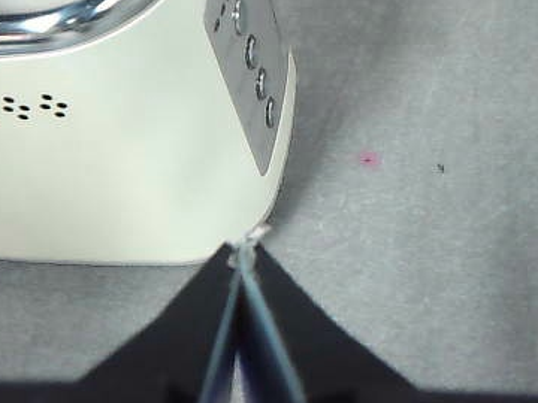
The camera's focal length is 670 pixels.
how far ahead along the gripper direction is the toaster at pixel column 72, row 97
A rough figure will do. 0.09 m
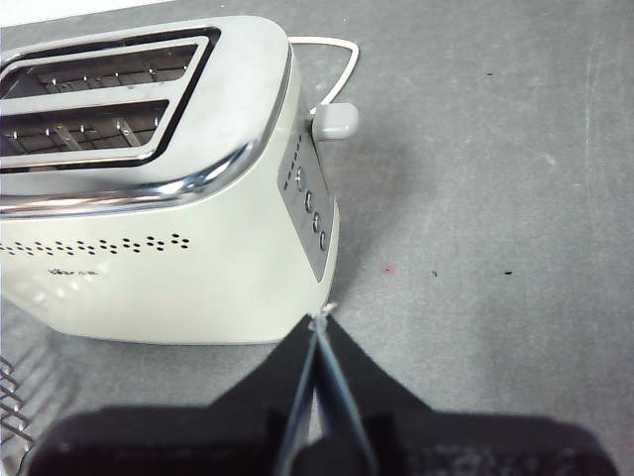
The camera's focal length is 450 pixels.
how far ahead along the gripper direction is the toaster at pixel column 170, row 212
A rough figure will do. 0.08 m
